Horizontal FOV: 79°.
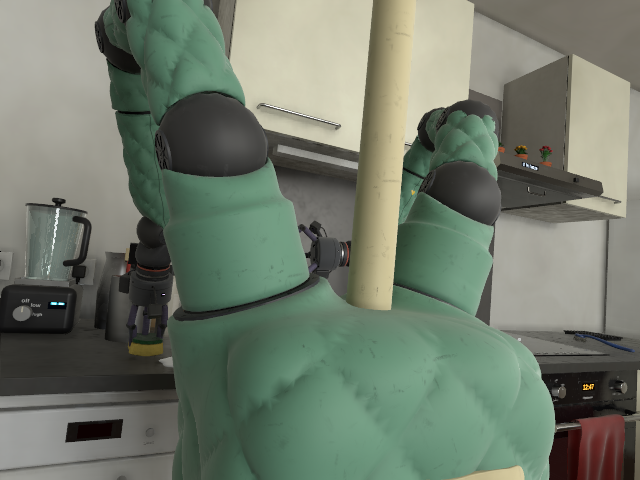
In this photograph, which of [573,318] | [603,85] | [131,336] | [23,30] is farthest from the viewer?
[573,318]

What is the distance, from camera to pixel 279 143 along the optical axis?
4.159ft

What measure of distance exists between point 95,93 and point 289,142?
2.196 ft

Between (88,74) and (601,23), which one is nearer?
(88,74)

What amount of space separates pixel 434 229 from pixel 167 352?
705 mm

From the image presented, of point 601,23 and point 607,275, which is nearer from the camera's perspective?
point 601,23

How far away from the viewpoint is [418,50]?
4.619ft

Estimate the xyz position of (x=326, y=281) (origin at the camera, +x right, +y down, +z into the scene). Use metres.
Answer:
(0.007, 0.047, 0.442)

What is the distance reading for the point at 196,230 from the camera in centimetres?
37.2

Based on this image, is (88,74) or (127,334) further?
(88,74)

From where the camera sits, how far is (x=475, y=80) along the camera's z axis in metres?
2.037

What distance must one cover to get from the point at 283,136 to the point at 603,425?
1.360 metres

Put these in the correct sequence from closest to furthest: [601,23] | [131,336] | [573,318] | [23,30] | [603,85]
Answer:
[131,336], [23,30], [603,85], [601,23], [573,318]

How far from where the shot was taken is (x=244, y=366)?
296 millimetres

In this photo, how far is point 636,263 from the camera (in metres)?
2.307

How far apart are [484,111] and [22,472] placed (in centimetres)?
100.4

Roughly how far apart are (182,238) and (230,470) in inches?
8.13

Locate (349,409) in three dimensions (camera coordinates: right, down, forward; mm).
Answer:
(21, 121, 279)

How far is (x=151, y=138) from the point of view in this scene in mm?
683

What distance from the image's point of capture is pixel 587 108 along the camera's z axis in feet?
5.997

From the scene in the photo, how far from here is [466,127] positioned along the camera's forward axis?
0.624 metres

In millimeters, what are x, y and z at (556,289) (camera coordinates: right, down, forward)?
(1367, 286, 2261)
